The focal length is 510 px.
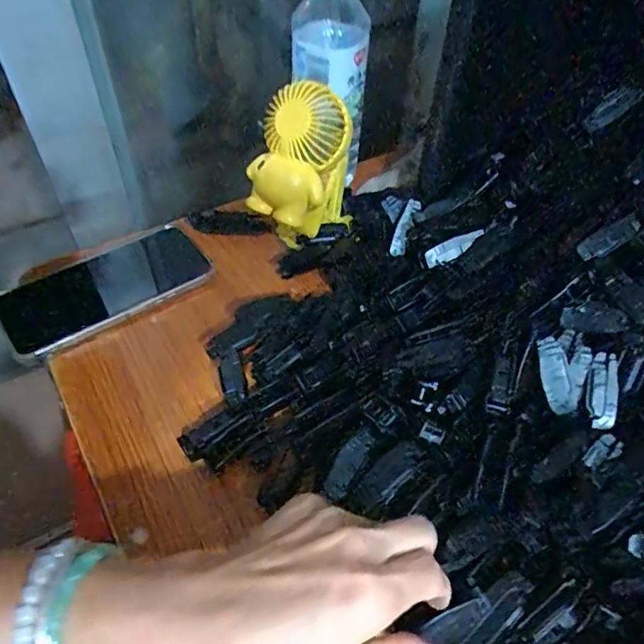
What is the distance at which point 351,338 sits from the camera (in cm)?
37.0

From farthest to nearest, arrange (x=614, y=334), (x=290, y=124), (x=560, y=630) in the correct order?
(x=290, y=124), (x=614, y=334), (x=560, y=630)

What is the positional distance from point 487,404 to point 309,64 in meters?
0.34

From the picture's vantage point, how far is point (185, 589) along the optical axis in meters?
0.21

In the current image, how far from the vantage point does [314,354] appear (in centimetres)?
37.2

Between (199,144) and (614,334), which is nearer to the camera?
(614,334)

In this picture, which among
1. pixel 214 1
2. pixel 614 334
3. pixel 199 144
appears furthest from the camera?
pixel 199 144

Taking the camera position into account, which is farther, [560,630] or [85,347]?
[85,347]

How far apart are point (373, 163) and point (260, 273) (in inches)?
8.21

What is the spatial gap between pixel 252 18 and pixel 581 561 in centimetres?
50.6

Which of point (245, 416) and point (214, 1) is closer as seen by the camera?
point (245, 416)

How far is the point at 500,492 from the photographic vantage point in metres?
0.28

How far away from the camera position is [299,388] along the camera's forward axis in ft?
1.14

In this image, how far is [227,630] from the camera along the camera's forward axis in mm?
194

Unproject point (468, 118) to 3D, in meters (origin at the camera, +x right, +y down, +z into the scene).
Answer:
(0.114, -0.159, 0.403)

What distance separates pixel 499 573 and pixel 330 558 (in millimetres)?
114

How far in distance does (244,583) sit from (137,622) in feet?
0.14

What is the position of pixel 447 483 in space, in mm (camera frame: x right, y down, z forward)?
(72, 93, 295)

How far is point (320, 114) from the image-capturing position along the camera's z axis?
383 mm

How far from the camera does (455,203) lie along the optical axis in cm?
40.5

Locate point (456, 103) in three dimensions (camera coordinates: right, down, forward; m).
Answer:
(0.104, -0.169, 0.398)

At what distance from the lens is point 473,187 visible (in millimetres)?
409

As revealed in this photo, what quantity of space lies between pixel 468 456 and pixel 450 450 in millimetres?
10
